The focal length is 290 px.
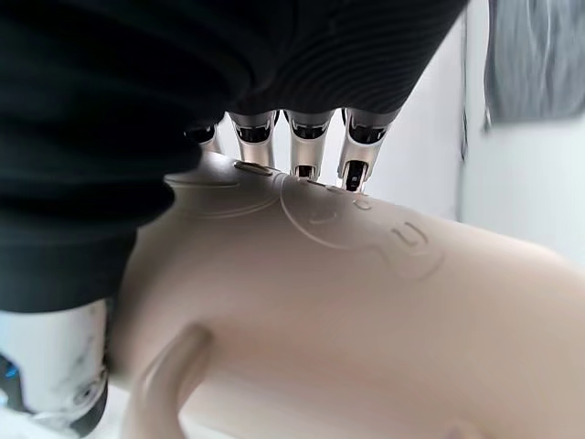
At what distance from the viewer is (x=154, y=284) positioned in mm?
76

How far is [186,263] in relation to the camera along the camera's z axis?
0.257 feet

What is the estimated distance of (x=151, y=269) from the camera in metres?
0.078

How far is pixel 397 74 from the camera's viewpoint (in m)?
0.071

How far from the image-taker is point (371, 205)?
3.58 inches

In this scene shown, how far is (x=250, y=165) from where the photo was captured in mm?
97

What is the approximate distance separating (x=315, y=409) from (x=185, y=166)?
6.3 centimetres

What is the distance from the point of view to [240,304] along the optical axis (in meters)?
0.074

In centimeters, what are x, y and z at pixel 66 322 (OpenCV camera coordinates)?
(-4.4, 1.8, 6.0)

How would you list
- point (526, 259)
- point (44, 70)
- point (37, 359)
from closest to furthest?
point (44, 70) → point (37, 359) → point (526, 259)

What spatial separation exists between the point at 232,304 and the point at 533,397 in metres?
0.076

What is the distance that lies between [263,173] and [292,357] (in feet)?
0.186

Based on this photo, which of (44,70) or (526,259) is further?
(526,259)

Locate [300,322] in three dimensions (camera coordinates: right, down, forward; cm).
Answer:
(0.5, 2.2, 7.3)

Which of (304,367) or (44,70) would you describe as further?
(304,367)

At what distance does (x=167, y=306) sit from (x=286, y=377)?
35 mm

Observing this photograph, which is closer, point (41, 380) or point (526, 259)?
point (41, 380)

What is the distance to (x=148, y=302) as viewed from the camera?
75 mm

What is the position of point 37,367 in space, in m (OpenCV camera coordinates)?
(-0.051, 0.028, 0.061)

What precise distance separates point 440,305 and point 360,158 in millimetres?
84

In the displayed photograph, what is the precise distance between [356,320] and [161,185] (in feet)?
0.185

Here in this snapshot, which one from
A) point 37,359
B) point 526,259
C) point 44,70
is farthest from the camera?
point 526,259

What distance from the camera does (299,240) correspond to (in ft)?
0.269
